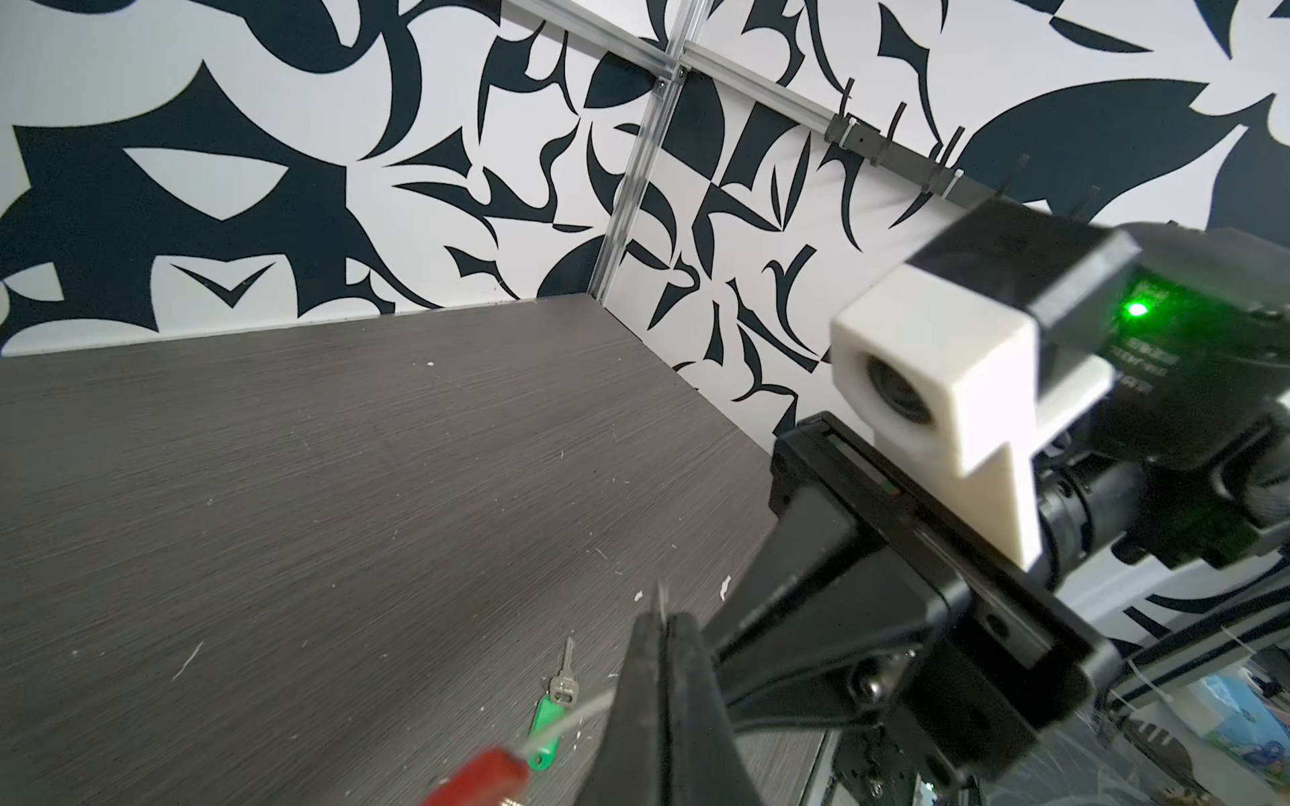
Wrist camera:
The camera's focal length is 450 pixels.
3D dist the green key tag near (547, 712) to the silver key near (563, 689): 2.0 centimeters
